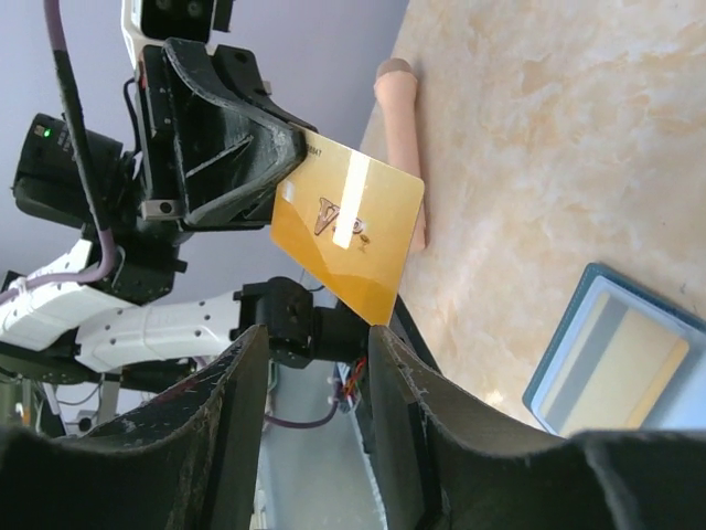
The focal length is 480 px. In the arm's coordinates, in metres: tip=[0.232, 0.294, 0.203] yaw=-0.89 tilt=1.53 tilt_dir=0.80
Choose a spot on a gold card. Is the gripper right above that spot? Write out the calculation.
Gold card: pixel (349, 201)
Where the gripper would land: (700, 398)
Offset right in the image: about 0.011 m, ignoring height (the point only appears left of the landing spot because of the viewpoint)
Offset up in the image: about 0.047 m
Image right, in the arm's axes = (cos(yaw), sin(yaw)) = (cos(-0.89), sin(-0.89)) = (0.629, -0.777)
Image up, in the arm's axes = (-sin(yaw), cos(yaw)) = (0.777, 0.629)
Move = offset right * image right + offset up * image up = 0.011 * (0.629, -0.777) + 0.047 * (0.777, 0.629) = (0.043, 0.021) m
Target = tip + move = (0.232, 0.294) + (0.043, 0.021) = (0.275, 0.315) m
Length of the move = sqrt(0.043^2 + 0.021^2) = 0.048 m
Lined up (within 0.02 m)? 0.048 >= 0.02, so no
